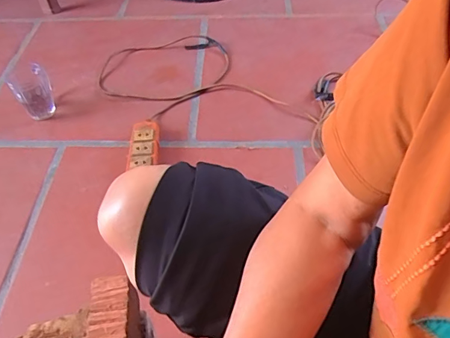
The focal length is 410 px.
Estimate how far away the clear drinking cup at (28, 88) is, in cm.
95.7
